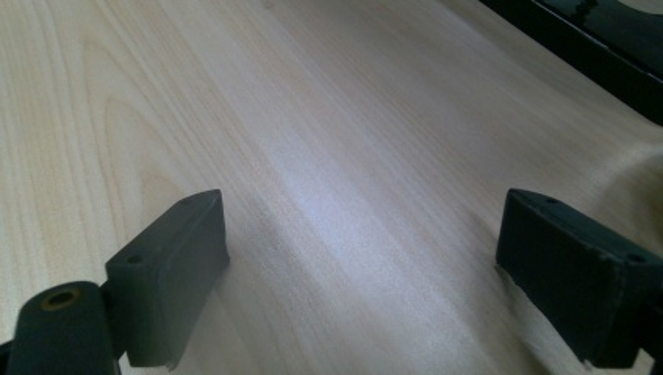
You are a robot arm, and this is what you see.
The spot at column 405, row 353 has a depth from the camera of 0.088 m.
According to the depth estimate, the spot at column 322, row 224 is 0.106 m from the camera.
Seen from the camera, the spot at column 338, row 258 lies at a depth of 0.101 m.
